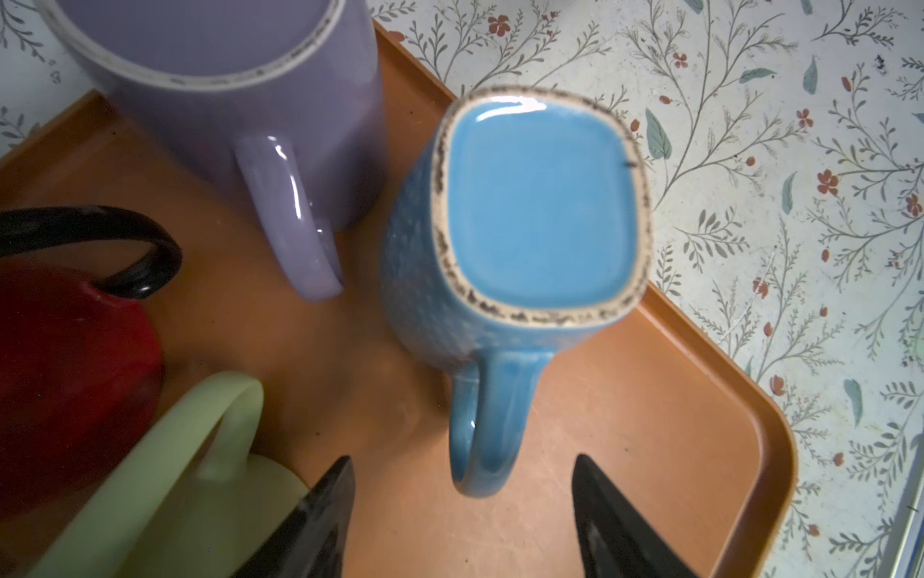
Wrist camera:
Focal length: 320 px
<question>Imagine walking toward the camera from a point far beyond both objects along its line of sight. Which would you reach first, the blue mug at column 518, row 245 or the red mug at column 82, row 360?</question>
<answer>the red mug</answer>
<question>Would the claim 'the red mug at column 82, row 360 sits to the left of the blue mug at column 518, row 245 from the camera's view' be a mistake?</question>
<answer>no</answer>
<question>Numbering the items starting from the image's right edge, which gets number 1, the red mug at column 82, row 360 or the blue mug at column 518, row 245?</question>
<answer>the blue mug</answer>
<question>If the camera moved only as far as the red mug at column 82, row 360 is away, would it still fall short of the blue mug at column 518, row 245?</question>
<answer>no</answer>
